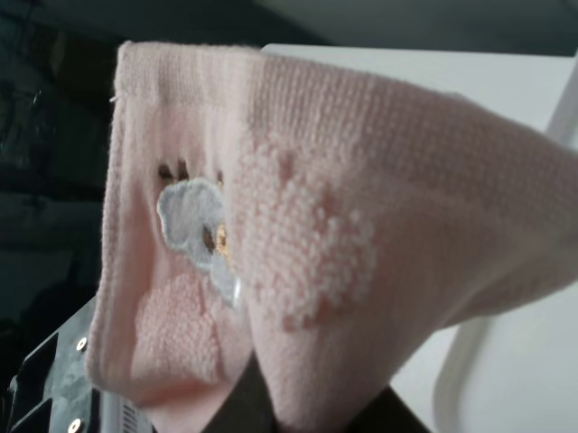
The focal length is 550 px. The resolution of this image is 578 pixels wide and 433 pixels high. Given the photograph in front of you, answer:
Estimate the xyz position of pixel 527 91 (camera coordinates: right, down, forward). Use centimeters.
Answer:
(13.8, -7.5, 32.5)

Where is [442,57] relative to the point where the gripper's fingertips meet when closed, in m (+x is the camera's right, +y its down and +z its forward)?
(0.103, -0.143, 0.267)

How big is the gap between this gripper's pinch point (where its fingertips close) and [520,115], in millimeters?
260

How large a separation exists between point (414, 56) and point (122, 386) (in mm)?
362

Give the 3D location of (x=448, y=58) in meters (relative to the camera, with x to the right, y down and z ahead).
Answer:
(0.108, -0.111, 0.383)

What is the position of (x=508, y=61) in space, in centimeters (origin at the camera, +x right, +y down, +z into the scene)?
(13.4, -9.7, 34.3)

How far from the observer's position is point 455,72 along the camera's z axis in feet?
1.228

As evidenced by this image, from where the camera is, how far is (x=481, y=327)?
1.043ft

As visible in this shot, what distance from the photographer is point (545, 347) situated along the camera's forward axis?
0.939 feet

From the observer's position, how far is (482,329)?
0.318m

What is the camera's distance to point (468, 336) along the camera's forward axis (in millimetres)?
324

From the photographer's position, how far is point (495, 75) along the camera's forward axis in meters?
0.347

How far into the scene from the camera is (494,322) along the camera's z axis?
1.024 ft

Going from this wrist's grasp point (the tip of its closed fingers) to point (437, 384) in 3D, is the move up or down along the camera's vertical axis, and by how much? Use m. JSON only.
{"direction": "down", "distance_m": 0.070}

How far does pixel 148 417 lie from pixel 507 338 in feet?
0.781

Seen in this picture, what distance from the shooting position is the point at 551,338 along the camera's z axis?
28.5cm

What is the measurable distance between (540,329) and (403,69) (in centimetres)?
21.7

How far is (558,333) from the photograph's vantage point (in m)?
0.282

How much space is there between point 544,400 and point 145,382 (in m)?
0.078

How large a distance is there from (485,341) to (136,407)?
0.248m
